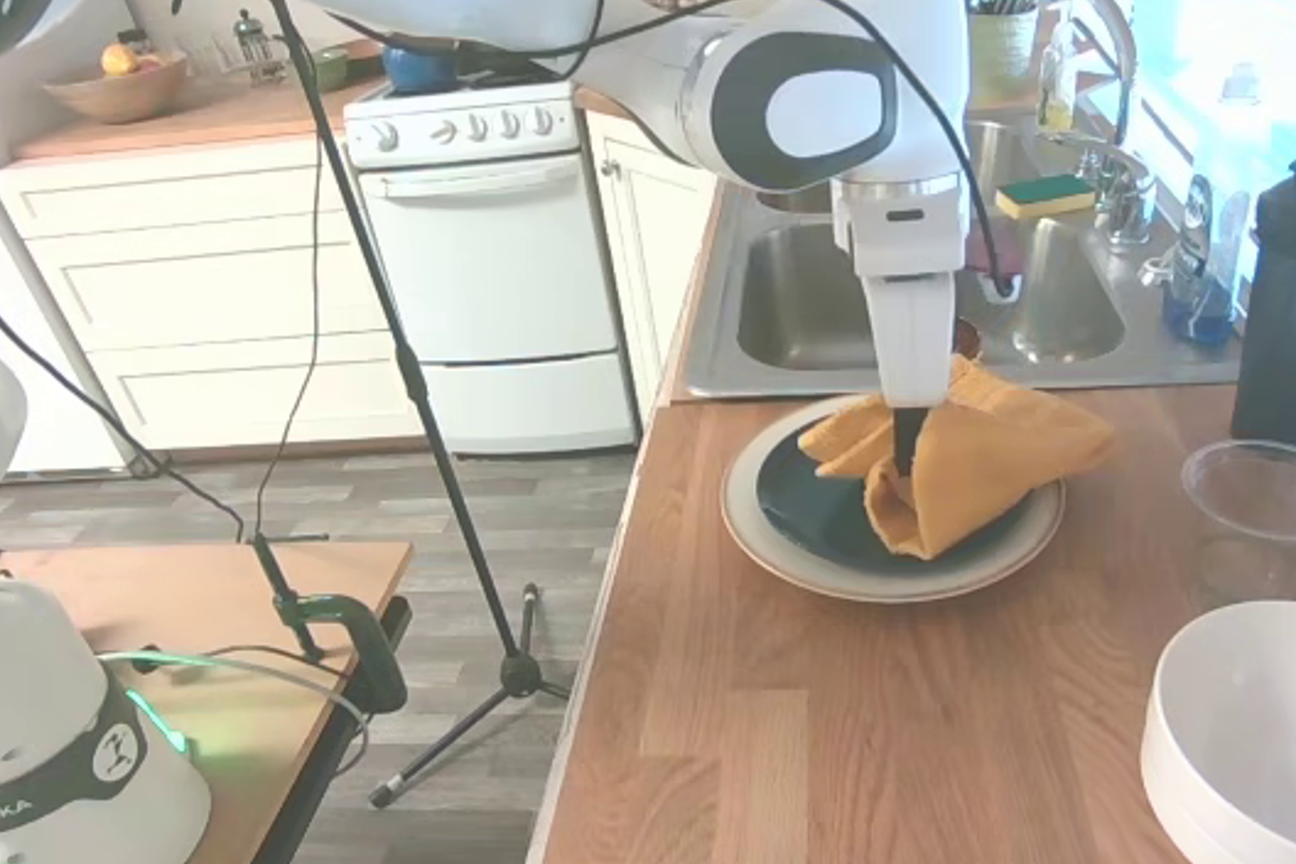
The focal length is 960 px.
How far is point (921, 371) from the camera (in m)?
0.56
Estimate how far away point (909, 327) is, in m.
0.55
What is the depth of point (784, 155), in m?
0.52
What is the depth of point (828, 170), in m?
0.54
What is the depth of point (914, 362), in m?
0.56
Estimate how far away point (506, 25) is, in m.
0.54
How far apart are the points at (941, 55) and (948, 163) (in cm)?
6.2
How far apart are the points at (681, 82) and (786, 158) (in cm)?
8.9
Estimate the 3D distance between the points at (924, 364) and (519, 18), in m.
0.30
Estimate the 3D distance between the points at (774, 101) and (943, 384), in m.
0.19
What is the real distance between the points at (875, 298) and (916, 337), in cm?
3.3
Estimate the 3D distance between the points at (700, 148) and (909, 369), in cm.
17.5
